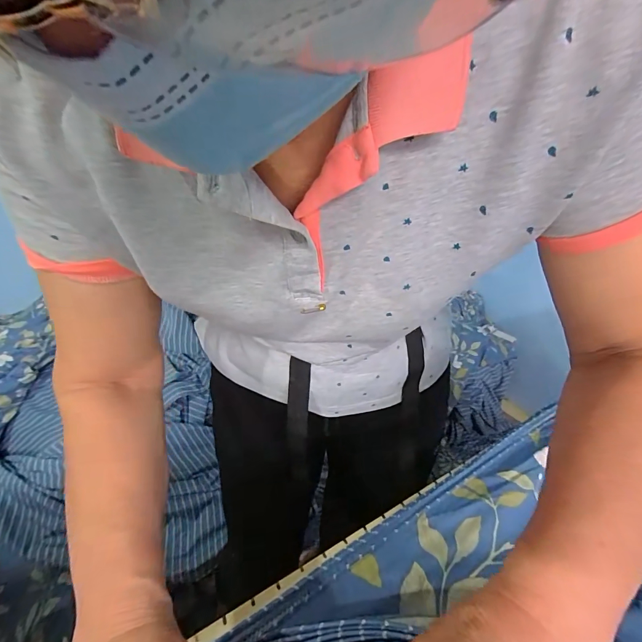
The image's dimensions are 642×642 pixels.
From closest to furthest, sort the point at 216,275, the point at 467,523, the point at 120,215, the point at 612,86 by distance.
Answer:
the point at 612,86 < the point at 120,215 < the point at 216,275 < the point at 467,523

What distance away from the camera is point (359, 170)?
0.589 feet

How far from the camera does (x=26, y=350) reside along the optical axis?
0.921 m

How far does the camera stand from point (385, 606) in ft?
1.003

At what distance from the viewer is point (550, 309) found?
1.661 m

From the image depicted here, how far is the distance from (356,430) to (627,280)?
323 mm

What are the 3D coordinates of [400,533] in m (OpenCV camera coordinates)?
(0.081, 0.216, 0.362)

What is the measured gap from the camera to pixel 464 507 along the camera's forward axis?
37.8cm

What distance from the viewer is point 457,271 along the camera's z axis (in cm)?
24.5

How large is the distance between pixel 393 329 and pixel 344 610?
246mm

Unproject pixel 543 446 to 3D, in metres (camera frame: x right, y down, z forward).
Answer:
(0.272, 0.152, 0.434)

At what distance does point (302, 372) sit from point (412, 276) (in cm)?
19.0

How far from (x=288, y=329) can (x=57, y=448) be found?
0.803 metres

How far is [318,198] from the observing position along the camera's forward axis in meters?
0.192

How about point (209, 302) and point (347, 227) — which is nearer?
point (347, 227)

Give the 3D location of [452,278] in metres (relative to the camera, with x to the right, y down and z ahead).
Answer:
(0.092, -0.029, 0.249)

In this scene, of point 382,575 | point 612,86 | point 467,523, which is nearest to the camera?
point 612,86

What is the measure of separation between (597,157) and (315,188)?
5.65 inches

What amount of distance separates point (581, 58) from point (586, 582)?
260mm

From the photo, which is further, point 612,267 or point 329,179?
point 612,267

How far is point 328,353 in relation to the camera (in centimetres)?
34.6

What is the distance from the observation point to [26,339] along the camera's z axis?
94.4 centimetres
